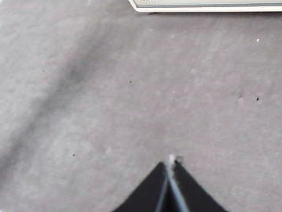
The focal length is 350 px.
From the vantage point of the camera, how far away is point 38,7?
2.831 ft

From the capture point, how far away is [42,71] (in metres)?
0.709

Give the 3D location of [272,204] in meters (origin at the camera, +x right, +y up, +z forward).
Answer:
(0.141, -0.106, 0.372)

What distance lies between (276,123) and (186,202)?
0.357 meters

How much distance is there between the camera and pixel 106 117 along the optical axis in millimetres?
560

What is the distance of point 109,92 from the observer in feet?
1.930

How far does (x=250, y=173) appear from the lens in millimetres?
402

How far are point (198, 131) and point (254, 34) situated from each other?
17.4 centimetres

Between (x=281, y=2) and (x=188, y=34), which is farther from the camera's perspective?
(x=188, y=34)

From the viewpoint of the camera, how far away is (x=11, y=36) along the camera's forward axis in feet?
2.766

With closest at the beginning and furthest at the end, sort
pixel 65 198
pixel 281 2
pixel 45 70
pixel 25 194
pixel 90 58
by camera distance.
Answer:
pixel 281 2
pixel 65 198
pixel 25 194
pixel 90 58
pixel 45 70

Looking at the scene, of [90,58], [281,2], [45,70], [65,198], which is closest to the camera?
[281,2]

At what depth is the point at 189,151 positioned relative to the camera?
0.457 metres

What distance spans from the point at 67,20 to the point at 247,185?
0.543 m

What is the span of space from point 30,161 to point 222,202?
13.01 inches

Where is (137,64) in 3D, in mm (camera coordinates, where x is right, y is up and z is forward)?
(-5, 70, 594)

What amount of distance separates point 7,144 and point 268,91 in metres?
0.446

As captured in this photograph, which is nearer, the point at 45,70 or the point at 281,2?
the point at 281,2

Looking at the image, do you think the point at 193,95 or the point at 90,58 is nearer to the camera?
the point at 193,95

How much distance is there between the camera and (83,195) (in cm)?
49.9

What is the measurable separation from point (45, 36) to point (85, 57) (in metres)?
0.158

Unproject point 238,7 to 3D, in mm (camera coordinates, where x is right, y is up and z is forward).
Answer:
(145, 146, 512)

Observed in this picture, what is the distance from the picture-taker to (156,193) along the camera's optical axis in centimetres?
10.2
